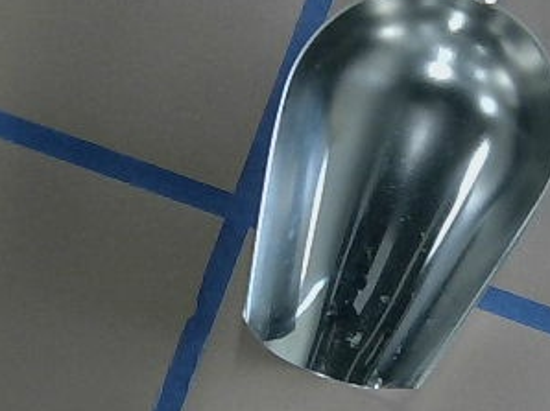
depth to the spot at (478, 201)	11.3 inches
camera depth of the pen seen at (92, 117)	no pen visible
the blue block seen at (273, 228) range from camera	blue block not found
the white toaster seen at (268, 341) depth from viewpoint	not in view
the spot at (427, 118) depth from viewpoint	11.4 inches
metal scoop position in the image	(406, 196)
